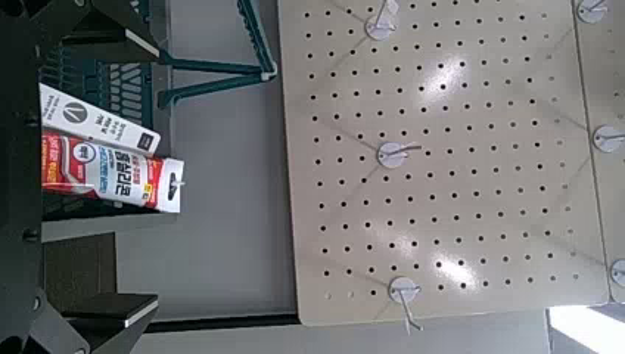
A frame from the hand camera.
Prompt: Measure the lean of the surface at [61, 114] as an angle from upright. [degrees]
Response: About 25°

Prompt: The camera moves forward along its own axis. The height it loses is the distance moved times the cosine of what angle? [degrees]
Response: About 4°

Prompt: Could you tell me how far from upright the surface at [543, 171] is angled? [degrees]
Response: About 89°

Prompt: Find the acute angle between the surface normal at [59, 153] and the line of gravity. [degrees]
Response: About 55°

